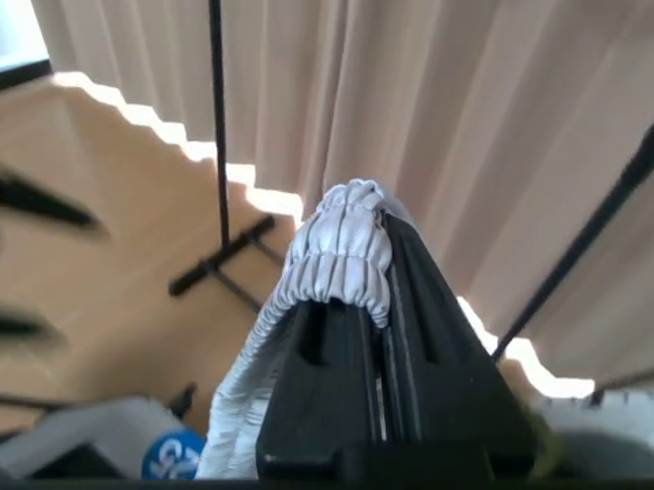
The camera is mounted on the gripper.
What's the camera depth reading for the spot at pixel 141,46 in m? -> About 1.31 meters
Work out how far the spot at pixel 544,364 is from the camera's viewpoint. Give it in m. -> About 1.17 meters
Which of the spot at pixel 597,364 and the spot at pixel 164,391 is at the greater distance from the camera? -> The spot at pixel 597,364
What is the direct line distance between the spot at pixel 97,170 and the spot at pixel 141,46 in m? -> About 0.40 meters
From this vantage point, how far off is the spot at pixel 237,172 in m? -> About 1.42 meters
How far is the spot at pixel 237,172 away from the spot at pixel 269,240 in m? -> About 0.29 meters
